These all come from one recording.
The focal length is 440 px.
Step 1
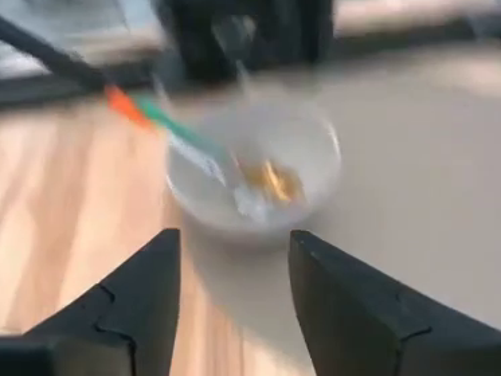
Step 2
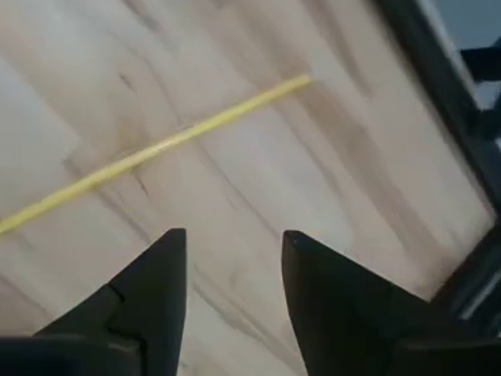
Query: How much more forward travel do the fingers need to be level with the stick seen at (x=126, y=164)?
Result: Around 17.4 cm
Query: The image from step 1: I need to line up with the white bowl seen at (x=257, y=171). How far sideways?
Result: Right by 5.4 cm
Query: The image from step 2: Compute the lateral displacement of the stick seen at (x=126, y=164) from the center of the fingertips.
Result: Left by 5.3 cm
